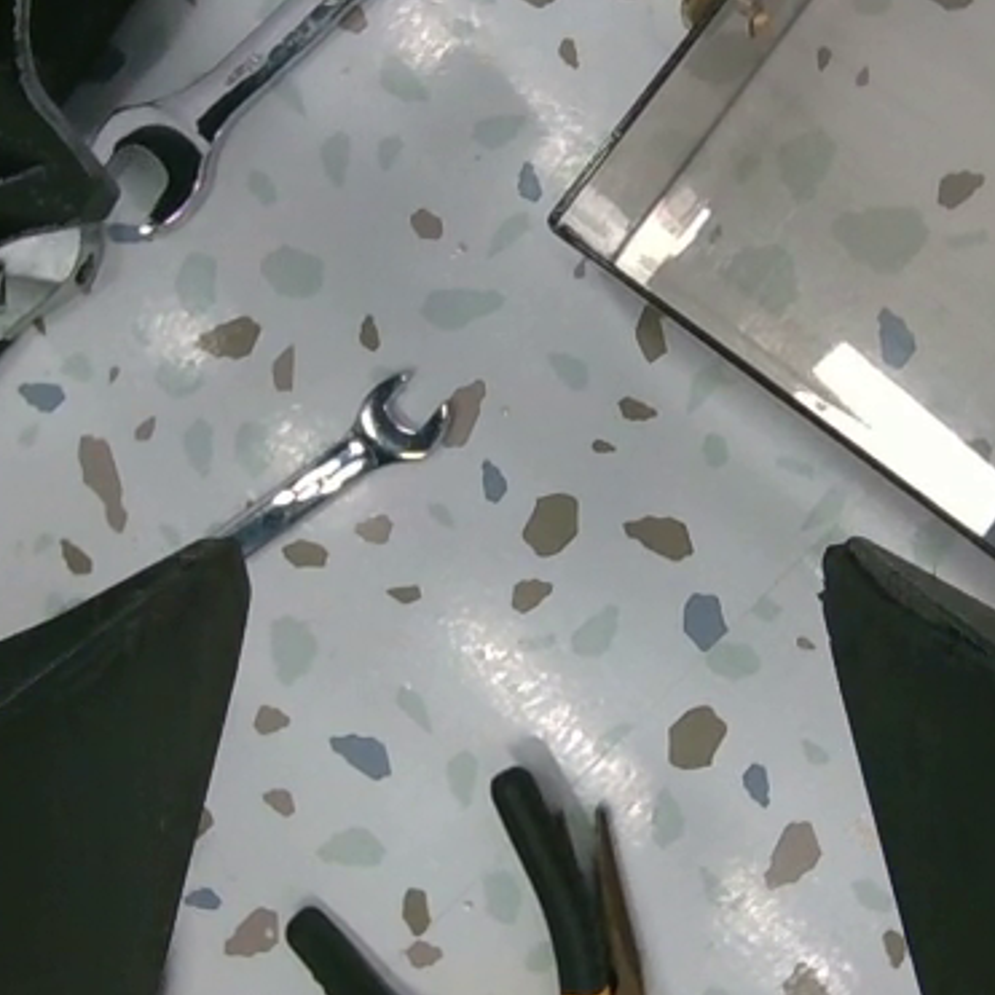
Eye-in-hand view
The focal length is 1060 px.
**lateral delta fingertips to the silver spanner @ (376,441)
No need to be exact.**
left by 5 cm

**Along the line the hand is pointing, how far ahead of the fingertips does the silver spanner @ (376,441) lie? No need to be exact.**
around 11 cm

